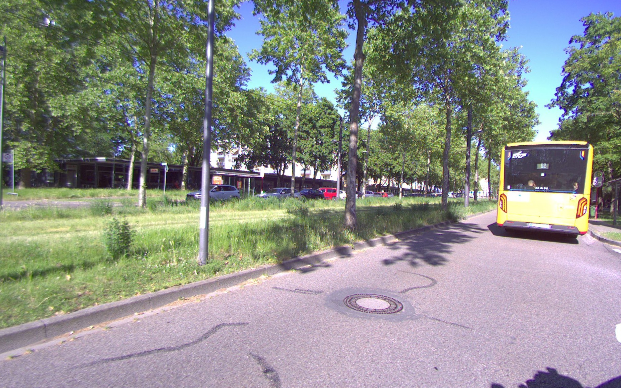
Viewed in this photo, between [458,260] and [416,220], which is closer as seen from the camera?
[458,260]

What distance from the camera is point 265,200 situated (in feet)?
69.8

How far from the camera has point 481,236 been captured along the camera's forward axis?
11.3 meters

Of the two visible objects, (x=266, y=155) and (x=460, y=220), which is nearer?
(x=460, y=220)

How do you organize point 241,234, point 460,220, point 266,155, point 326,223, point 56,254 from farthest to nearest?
point 266,155
point 460,220
point 326,223
point 241,234
point 56,254

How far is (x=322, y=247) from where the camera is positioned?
23.8 feet

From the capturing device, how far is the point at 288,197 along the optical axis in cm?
2319

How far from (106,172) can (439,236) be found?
65.6 meters

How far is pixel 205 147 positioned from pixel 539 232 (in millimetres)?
13448

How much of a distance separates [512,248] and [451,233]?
2702mm

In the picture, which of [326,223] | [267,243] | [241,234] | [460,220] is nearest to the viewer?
[267,243]

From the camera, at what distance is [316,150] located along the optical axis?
49064 millimetres

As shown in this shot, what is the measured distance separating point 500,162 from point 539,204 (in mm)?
1772

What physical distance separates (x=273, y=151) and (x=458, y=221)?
34667 millimetres

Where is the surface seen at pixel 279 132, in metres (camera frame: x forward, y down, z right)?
(50.45, -9.01, -4.72)

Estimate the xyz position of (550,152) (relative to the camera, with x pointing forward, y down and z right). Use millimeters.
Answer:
(10586, -1266, 7702)

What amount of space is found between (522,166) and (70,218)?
15.3 meters

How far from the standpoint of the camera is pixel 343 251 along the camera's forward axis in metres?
7.70

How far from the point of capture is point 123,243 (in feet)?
18.7

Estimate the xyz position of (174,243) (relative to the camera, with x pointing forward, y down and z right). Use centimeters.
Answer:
(652, 94, -269)

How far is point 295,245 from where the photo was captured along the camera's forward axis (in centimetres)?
677

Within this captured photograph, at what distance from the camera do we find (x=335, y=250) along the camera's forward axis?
24.4 ft

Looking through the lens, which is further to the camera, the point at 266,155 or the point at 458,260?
the point at 266,155
